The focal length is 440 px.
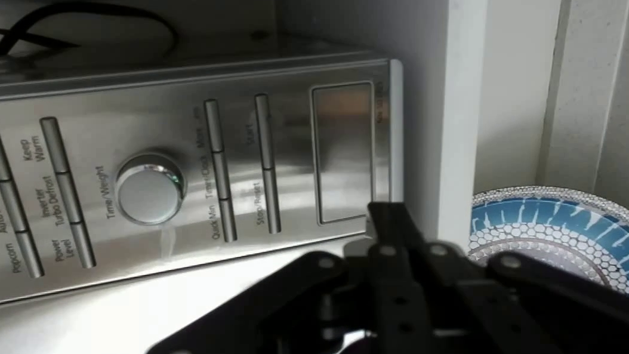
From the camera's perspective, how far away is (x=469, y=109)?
0.683ft

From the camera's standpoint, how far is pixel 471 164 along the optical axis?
0.716 ft

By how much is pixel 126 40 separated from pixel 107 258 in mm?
405

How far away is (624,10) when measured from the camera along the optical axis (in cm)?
64.6

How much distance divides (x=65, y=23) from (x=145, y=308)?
425 mm

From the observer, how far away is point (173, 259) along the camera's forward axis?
0.19 meters

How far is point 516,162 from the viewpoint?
70.5 cm

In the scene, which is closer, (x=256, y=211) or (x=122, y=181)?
(x=122, y=181)

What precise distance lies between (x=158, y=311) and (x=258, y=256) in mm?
51

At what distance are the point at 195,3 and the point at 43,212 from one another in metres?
0.41

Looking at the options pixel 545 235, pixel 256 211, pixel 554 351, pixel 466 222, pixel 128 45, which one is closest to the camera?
pixel 554 351

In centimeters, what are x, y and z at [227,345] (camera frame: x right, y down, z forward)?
(-1.8, 3.4, 8.9)

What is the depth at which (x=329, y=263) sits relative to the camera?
117 millimetres

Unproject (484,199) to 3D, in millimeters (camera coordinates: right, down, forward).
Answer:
(238, 31, 619)

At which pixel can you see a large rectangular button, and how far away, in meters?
[344,159], 0.207 meters

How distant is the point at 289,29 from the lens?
0.47 meters

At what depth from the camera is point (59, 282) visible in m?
0.18

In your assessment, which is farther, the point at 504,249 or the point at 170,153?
the point at 504,249
